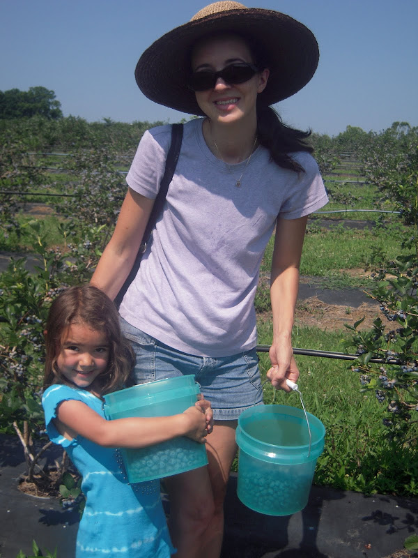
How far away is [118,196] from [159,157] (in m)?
4.72

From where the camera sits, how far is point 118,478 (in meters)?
1.51

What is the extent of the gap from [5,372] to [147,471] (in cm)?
116

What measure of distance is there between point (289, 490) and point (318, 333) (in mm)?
2995

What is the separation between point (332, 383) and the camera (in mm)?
3484

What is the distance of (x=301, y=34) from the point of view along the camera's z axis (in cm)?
165

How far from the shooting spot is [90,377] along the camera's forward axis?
5.10 feet

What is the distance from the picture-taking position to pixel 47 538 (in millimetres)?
2117

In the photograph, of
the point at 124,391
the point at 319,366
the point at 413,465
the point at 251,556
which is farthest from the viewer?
the point at 319,366

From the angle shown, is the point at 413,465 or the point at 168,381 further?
the point at 413,465

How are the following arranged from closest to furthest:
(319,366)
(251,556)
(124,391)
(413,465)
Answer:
(124,391)
(251,556)
(413,465)
(319,366)

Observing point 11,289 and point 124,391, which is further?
point 11,289

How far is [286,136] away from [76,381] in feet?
3.04

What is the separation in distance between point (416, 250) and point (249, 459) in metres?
1.35

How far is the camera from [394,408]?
2.13m

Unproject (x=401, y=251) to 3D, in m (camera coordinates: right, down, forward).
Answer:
(2.17, -0.31, 6.27)

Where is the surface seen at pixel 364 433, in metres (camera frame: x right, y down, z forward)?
(0.79, 0.79, 2.84)

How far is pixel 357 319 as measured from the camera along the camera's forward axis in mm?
4988

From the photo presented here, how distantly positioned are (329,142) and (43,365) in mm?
17299

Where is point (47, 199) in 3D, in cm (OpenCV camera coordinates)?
(-348, -171, 1194)

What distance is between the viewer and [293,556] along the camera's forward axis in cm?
206

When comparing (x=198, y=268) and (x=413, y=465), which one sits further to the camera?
(x=413, y=465)

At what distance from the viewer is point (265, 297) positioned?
17.5ft
